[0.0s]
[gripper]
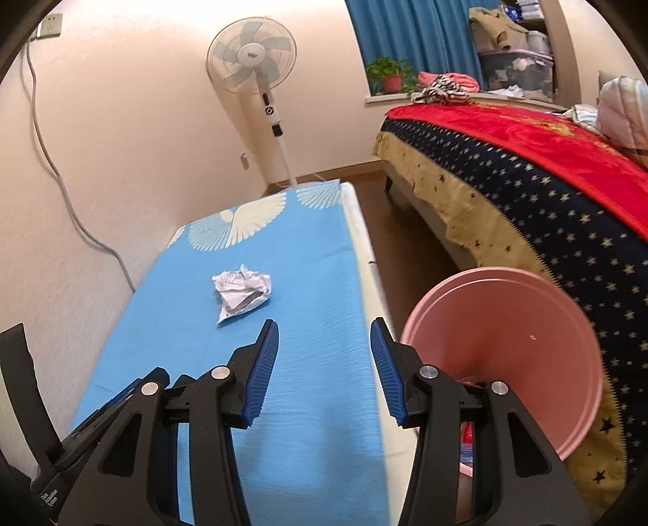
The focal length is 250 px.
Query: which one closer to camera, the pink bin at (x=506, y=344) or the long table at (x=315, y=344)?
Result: long table
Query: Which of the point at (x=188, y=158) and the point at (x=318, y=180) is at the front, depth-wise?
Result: point at (x=188, y=158)
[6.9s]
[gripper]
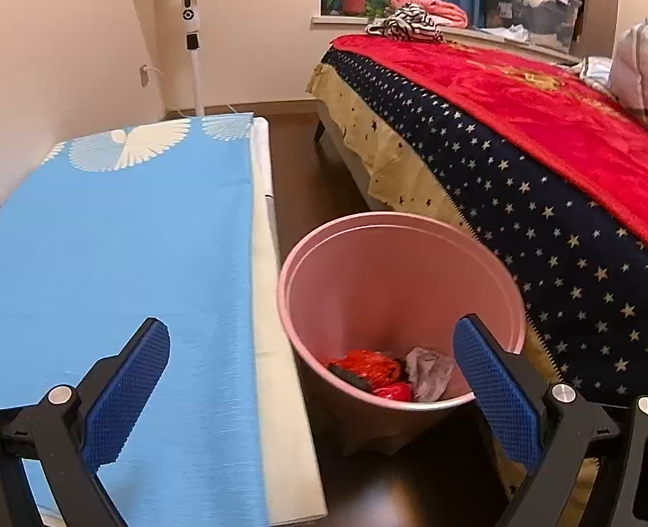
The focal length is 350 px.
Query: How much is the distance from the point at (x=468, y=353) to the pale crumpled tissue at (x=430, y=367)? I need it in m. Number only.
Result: 0.392
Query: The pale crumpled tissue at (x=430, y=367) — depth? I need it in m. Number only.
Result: 0.461
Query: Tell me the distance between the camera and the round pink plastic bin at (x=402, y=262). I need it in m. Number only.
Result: 0.445
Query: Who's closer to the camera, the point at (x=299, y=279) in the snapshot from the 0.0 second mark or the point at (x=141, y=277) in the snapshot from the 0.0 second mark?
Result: point at (x=299, y=279) in the snapshot from the 0.0 second mark
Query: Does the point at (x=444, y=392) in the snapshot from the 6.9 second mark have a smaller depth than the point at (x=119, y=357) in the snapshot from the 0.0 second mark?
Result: No
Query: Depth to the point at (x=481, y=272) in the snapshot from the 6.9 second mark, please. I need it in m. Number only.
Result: 0.380
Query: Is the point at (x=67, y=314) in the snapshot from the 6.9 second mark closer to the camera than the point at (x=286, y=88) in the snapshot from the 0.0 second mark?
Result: Yes
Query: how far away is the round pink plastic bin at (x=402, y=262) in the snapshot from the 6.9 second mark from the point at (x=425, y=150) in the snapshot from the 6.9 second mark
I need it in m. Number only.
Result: 0.171
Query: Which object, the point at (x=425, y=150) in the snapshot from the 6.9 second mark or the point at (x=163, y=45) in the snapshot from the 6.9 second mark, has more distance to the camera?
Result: point at (x=163, y=45) in the snapshot from the 6.9 second mark
